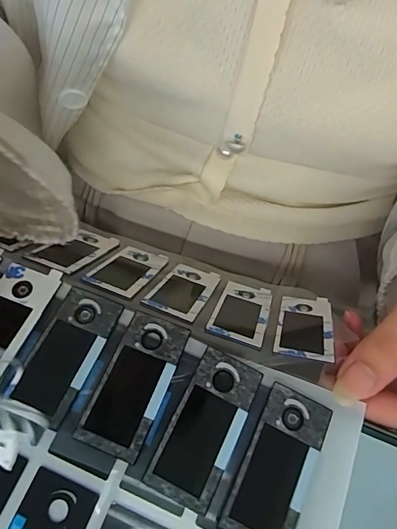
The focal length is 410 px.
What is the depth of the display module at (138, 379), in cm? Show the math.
Opposite edges: (162, 319), (103, 451)
Real size ≈ 6.1 cm
Size in the image = sqrt((162 - 103)^2 + (451 - 319)^2) = 145 px
Distance = focal length * real size / size in the image = 410 * 6.1 / 145 = 17.2 cm
